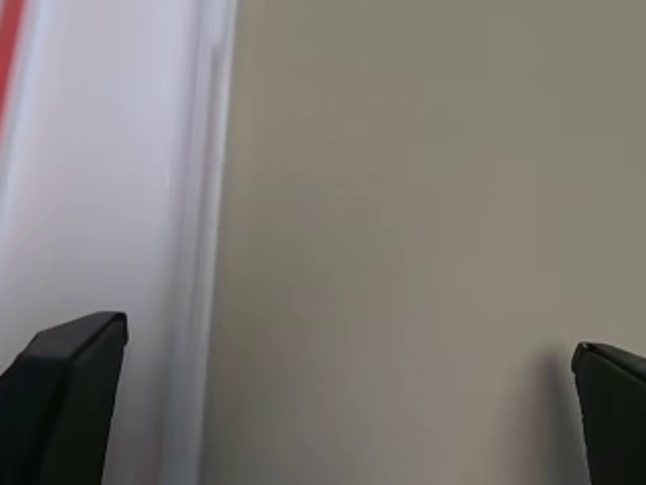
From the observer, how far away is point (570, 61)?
0.153 m

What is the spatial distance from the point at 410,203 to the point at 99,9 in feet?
0.234

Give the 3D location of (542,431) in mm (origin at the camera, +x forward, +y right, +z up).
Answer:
(122, 34, -29)

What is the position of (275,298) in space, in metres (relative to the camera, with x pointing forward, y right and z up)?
(0.129, -0.008, -0.009)

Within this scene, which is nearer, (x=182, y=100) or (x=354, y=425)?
(x=354, y=425)

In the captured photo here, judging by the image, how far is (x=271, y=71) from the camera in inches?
5.82

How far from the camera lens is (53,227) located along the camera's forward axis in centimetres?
13.6

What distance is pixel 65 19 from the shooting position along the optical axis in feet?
0.507

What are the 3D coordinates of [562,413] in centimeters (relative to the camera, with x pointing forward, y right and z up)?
(12.4, 3.8, -2.7)

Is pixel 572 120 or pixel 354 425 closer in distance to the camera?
pixel 354 425

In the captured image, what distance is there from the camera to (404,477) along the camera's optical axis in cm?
11.7

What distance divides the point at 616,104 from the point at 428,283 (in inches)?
2.03

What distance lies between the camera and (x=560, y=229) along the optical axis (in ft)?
0.451

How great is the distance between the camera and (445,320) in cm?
12.9

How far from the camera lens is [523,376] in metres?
0.126

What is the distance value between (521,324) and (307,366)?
3.5 centimetres

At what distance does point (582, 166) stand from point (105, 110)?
86 millimetres

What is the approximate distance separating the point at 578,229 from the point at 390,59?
46mm

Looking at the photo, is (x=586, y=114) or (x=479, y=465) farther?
(x=586, y=114)

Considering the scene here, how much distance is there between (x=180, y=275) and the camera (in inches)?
5.16
